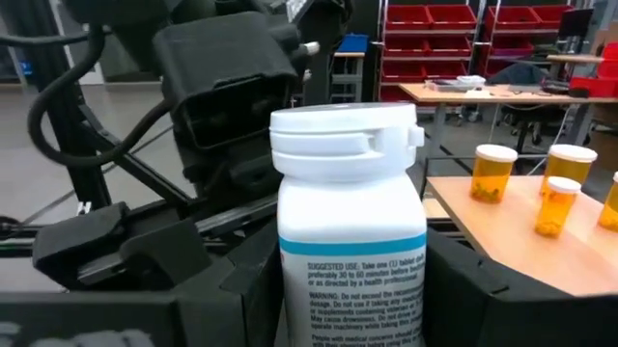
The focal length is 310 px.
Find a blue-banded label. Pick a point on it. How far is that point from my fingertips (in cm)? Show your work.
Where the fingertips would meet: at (340, 227), depth ~ 10.9 cm
Blue-banded label: at (351, 240), depth ~ 7.2 cm
Ahead = object depth - fingertip depth = 7.2 - 10.9 = -3.7 cm
Right of the fingertips ~ -0.1 cm
Down from the fingertips ~ -0.3 cm
Straight-line distance = sqrt(ahead**2 + right**2 + down**2) = sqrt((-3.7)**2 + (-0.1)**2 + (-0.3)**2) = 3.7 cm
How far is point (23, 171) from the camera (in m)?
2.923
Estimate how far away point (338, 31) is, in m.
0.444
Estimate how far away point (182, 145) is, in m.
0.148
